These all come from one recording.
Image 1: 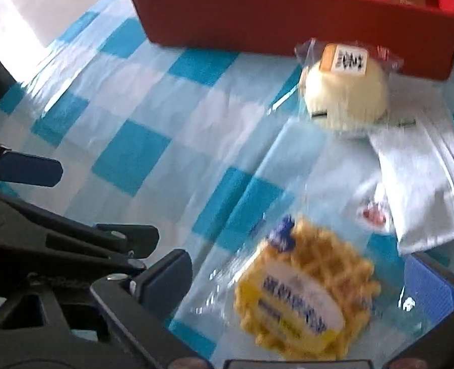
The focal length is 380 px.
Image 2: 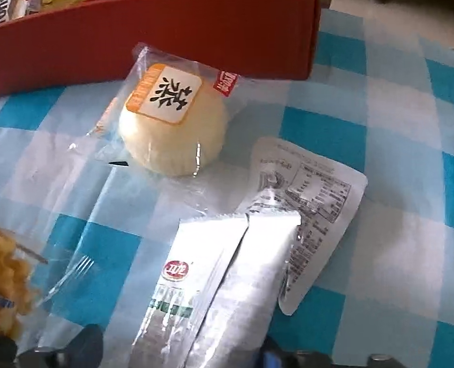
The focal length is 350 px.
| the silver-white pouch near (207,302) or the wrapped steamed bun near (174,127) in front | The silver-white pouch |
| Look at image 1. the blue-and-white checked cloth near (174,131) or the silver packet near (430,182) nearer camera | The silver packet |
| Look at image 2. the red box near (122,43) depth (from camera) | 21 cm |
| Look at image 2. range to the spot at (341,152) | 20 cm |
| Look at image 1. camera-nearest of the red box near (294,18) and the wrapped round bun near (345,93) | The wrapped round bun |
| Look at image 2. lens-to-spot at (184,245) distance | 14 cm |
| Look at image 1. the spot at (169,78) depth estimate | 32 cm |
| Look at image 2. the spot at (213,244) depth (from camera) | 13 cm |
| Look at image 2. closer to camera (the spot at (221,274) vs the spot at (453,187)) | The spot at (221,274) |
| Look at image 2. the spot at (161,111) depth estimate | 17 cm |
